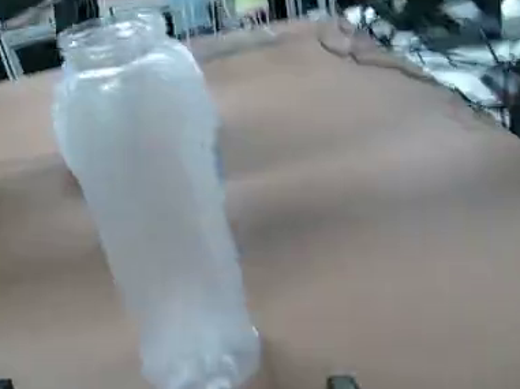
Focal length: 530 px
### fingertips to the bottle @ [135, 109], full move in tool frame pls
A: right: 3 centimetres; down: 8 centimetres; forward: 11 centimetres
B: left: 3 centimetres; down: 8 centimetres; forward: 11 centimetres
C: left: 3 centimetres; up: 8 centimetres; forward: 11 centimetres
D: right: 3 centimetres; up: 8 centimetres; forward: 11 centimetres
C

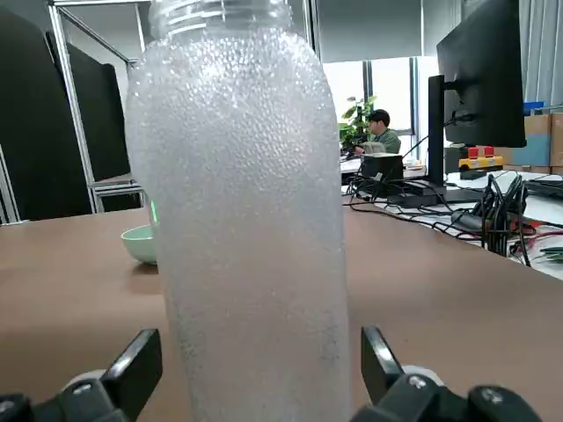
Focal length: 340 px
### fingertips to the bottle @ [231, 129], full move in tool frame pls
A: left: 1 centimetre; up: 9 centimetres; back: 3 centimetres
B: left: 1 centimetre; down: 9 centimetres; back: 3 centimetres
A

